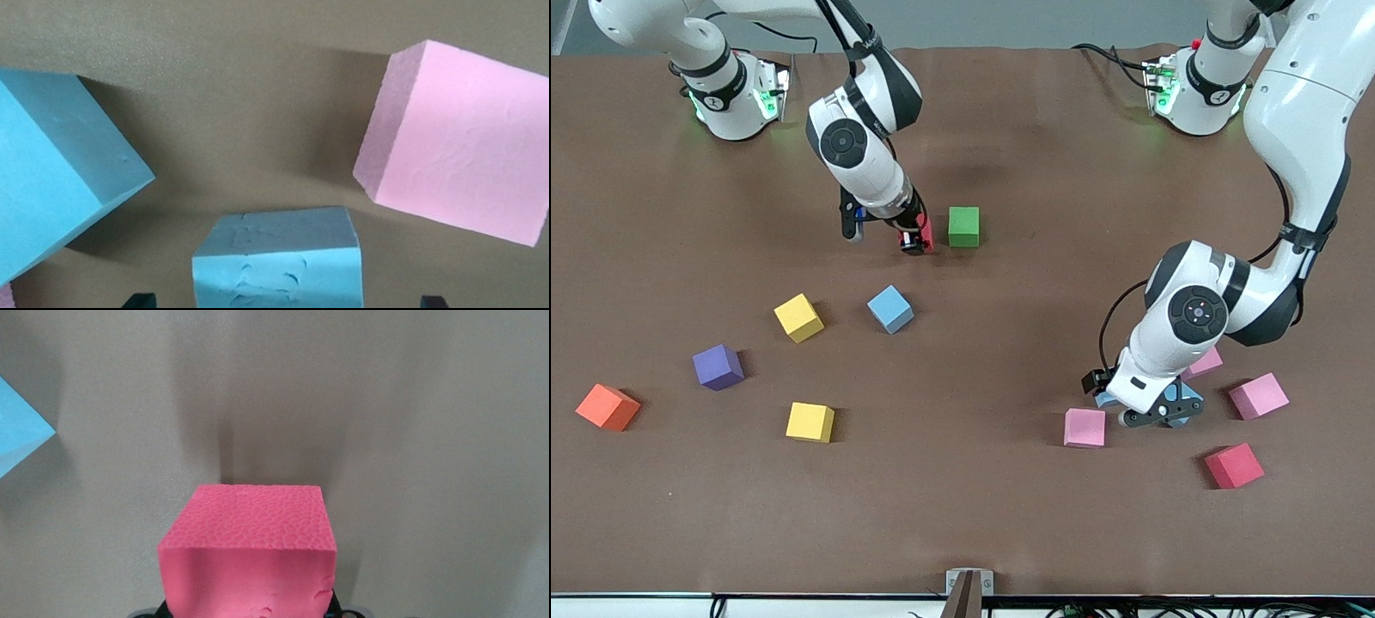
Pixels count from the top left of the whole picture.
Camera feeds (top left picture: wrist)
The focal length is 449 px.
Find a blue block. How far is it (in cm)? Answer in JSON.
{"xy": [280, 302], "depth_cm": 16.1}
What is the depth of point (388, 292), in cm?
22.6
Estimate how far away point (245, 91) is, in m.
0.212
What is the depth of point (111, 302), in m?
0.223
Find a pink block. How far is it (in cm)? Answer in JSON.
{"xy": [474, 141], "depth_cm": 15.6}
